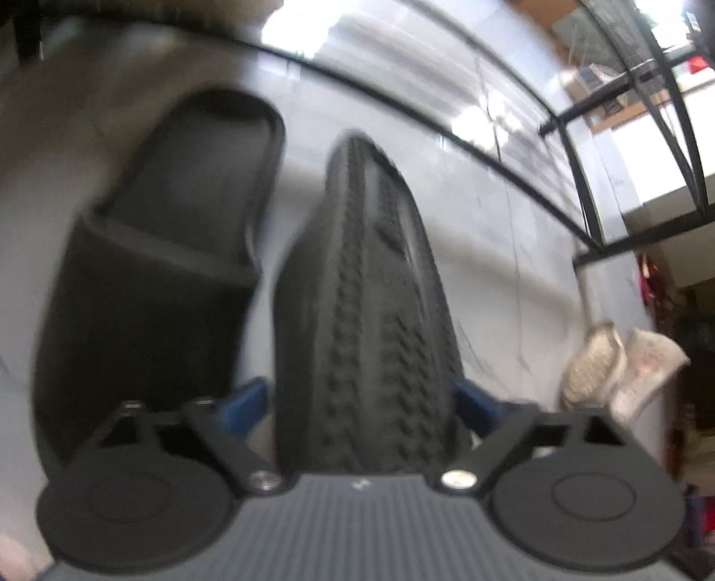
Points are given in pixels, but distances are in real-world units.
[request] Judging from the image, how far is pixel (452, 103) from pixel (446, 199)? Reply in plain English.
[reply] The 3D distance between pixel (452, 103) and pixel (446, 199) comes to 159 millimeters.
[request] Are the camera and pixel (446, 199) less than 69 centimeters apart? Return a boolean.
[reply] true
